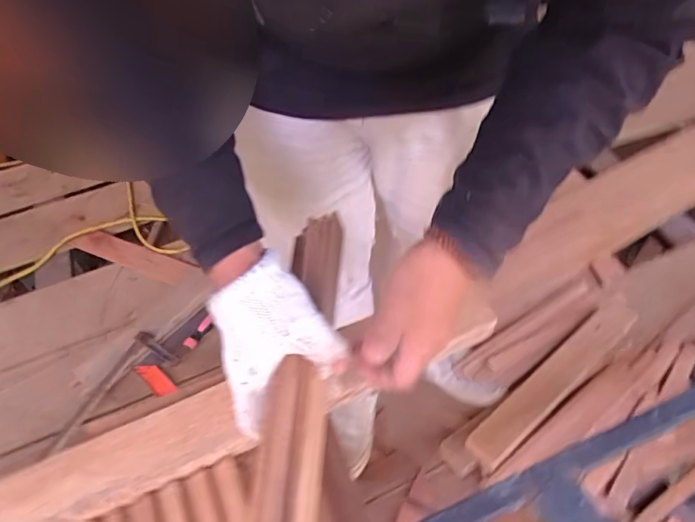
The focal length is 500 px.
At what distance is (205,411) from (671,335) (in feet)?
3.347

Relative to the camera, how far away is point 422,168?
626mm

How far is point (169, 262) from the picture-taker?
1245 millimetres

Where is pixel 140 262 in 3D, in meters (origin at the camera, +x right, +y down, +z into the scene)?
(-0.527, 0.003, 1.269)

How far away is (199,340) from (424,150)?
2.361 feet

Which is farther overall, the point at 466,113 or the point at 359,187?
the point at 359,187

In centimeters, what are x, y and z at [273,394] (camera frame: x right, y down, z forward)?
(-5.4, 9.8, 37.0)

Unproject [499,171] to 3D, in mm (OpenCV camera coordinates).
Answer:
(115, -68, 384)

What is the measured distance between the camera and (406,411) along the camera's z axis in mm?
983

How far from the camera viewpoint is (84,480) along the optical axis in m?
0.438

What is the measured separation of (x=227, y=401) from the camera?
0.489 m

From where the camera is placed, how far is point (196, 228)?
0.396 m

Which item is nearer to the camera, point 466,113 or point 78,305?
point 466,113

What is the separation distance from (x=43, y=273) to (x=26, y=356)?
25.4 cm

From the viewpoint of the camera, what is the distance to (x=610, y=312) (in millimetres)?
1076

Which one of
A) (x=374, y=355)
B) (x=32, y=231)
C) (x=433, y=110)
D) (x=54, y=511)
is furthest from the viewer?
(x=32, y=231)

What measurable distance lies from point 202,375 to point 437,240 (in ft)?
2.704

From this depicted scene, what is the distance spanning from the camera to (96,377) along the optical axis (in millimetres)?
1072

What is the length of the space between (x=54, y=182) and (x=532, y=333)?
133.9cm

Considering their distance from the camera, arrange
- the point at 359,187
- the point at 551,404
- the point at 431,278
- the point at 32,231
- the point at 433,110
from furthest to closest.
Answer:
1. the point at 32,231
2. the point at 551,404
3. the point at 359,187
4. the point at 433,110
5. the point at 431,278

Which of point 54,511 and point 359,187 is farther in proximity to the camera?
point 359,187

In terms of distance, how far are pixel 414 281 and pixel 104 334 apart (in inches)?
38.87

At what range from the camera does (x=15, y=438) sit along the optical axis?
3.256 feet
